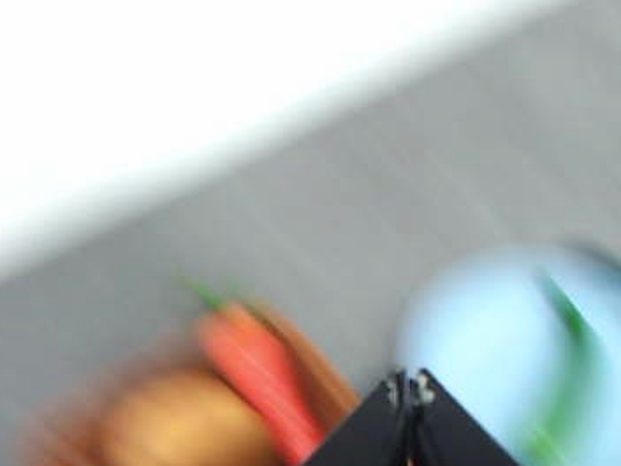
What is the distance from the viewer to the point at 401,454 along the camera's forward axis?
0.366 feet

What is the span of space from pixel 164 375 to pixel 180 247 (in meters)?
0.200

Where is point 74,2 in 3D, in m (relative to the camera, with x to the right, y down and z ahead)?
(-0.193, -0.191, 0.696)

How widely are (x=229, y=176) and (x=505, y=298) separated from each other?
314mm

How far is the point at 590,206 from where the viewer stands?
700 mm

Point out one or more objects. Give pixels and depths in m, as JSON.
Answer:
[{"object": "pale plate", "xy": [475, 342], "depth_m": 0.611}, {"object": "pepper", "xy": [563, 375], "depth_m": 0.575}]

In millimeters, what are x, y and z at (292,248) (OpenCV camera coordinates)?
(-16, 14, 726)

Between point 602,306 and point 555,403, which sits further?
point 602,306

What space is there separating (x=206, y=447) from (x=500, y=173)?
15.21 inches

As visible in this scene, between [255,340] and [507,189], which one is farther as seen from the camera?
[507,189]

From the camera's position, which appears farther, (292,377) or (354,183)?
(354,183)

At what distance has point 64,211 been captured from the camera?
796mm

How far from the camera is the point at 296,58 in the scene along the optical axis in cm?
84.5

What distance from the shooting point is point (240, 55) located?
0.809m

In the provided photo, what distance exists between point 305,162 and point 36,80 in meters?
0.250

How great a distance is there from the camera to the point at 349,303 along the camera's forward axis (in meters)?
0.669

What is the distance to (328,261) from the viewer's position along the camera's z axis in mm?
708

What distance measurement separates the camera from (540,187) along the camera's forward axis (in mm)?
727
